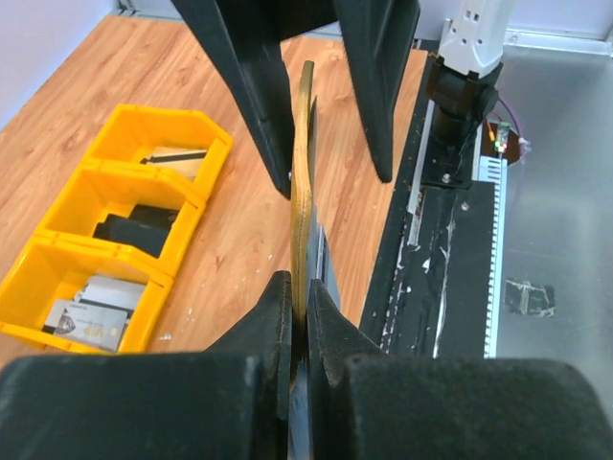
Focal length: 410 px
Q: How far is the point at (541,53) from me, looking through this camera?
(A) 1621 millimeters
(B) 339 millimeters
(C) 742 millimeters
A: (C) 742 millimeters
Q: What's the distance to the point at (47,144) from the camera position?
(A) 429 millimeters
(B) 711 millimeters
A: (B) 711 millimeters
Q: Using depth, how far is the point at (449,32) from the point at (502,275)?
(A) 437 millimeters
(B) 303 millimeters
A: (B) 303 millimeters
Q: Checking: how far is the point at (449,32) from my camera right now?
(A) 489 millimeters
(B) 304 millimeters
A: (A) 489 millimeters
